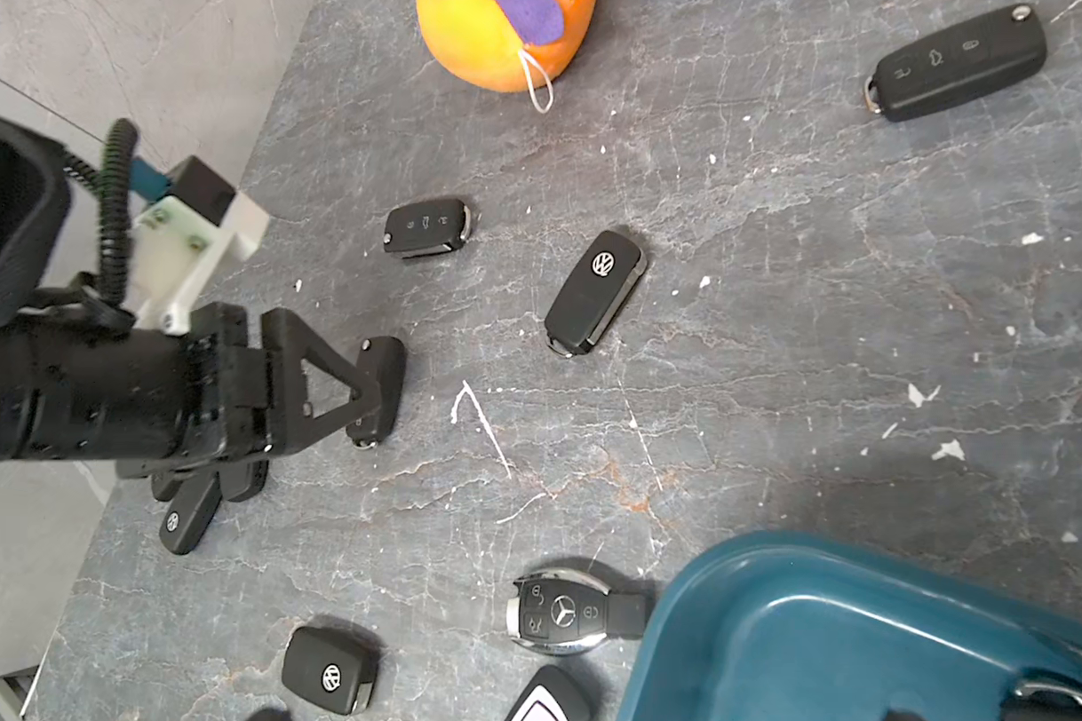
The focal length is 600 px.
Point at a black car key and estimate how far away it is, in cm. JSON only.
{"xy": [976, 56], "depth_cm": 25.9}
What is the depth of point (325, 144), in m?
0.512
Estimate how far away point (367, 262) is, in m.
0.440
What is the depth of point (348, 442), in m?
0.397
